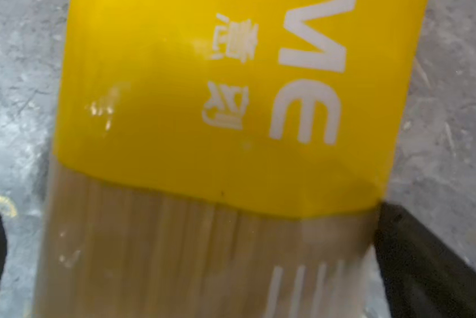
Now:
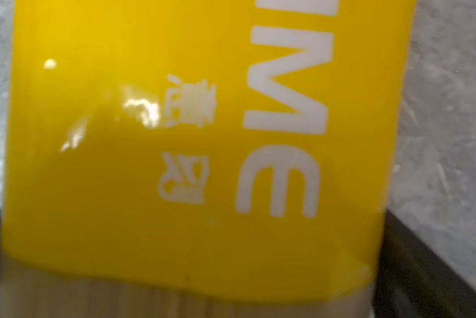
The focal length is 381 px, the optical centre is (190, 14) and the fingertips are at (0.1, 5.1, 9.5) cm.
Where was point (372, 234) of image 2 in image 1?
[381, 165]
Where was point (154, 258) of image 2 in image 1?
[192, 175]
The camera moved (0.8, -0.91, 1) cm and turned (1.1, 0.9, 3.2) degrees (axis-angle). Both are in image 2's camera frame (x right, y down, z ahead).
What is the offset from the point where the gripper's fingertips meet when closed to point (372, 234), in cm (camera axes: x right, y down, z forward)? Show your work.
In image 1: (381, 165)
Lens distortion: small
Corrected for the turn = (381, 165) rotated by (-1.1, -0.9, -3.2) degrees = (383, 162)
Disparity in y = 162 - 234 = -72 px
Pixels from centre = 162 - 14 = 148 px
Depth = (focal length × move down - pixels from centre × move ahead) / disparity = (381 × (-0.91) - 148 × 1) / (-72) = (-346.71 - 148) / (-72) = -494.71 / (-72) = 6.9 cm
Right of the camera ≈ 3.3 cm
Down from the camera ≈ 3.7 cm
Offset = (right, down, depth) - fingertips = (3.3, 3.7, 6.9) - (0.1, 5.1, 9.5) = (3.2, -1.4, -2.6) cm
Is that point where the fingertips would close? no
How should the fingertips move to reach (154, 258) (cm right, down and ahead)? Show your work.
In image 1: (192, 175)
Lens distortion: small
Corrected for the turn = (192, 175) rotated by (-1.1, -0.9, -3.2) degrees = (195, 183)
Disparity in y = 183 - 258 = -75 px
Pixels from centre = 183 - 14 = 169 px
Depth = (focal length × move down - pixels from centre × move ahead) / disparity = (381 × (-0.91) - 169 × 1) / (-75) = (-346.71 - 169) / (-75) = -515.71 / (-75) = 6.9 cm
Right of the camera ≈ -0.7 cm
Down from the camera ≈ 4.1 cm
Offset = (right, down, depth) - fingertips = (-0.7, 4.1, 6.9) - (0.1, 5.1, 9.5) = (-0.8, -1.0, -2.6) cm
Is that point where the fingertips would close? no
